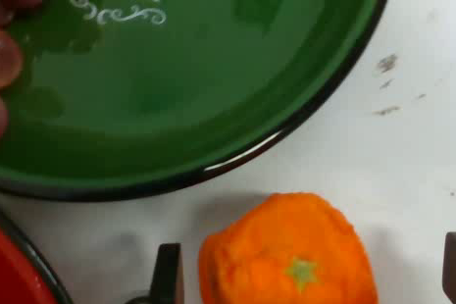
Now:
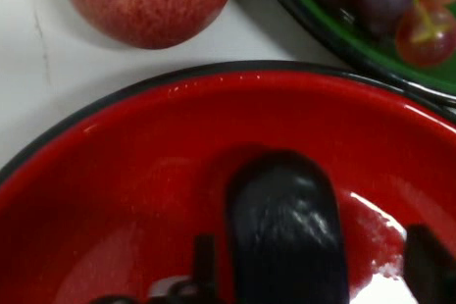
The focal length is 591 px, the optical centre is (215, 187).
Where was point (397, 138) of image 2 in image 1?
out of view
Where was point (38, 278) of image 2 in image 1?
out of view
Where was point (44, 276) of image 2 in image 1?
out of view
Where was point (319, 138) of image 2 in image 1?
out of view
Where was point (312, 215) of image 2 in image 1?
out of view
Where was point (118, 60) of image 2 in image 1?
out of view
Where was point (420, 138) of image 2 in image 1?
out of view
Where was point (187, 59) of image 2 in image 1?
out of view
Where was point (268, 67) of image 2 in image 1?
out of view
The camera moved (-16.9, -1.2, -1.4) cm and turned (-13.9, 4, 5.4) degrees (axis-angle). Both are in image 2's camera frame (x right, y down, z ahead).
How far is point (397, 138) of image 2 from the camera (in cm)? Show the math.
Same point in image 1: out of view, so can't triangulate
Depth by eye ≈ 20.2 cm
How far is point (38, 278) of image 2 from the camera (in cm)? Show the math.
Same point in image 1: out of view, so can't triangulate
Depth by eye ≈ 21.6 cm
